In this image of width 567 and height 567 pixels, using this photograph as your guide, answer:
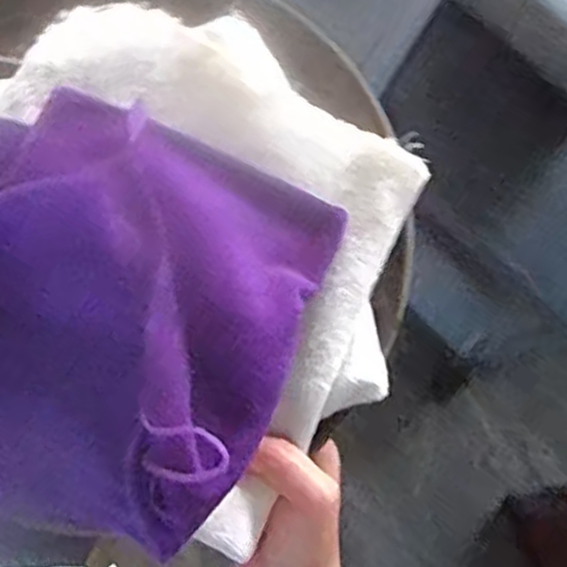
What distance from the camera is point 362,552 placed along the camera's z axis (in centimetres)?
150.1

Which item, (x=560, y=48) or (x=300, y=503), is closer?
(x=300, y=503)

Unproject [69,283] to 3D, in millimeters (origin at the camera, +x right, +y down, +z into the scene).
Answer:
(-113, 0, 391)

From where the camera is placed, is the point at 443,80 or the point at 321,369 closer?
the point at 321,369

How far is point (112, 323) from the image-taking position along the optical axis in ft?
1.26

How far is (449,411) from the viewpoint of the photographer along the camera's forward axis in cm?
150.5

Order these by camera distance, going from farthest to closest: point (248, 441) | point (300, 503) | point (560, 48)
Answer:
point (560, 48) → point (300, 503) → point (248, 441)

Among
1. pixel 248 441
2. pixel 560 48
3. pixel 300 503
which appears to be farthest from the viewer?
pixel 560 48

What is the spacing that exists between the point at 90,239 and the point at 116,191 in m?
0.03

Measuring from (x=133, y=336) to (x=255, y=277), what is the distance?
6.9cm

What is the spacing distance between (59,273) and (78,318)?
26 mm

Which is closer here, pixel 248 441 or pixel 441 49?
pixel 248 441

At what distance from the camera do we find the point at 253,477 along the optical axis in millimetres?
415

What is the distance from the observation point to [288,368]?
1.252 ft

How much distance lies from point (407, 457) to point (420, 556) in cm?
17.8

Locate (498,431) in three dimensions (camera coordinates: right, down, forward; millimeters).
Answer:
(392, 270, 1519)

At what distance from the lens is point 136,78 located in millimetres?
444

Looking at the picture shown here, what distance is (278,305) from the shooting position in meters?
0.39

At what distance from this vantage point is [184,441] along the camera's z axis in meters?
0.37

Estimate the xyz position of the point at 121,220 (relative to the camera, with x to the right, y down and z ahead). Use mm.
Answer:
(-86, -33, 392)

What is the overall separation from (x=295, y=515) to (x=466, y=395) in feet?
3.70

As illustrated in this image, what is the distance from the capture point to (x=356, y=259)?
0.43m

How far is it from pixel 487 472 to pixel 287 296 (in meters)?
1.24
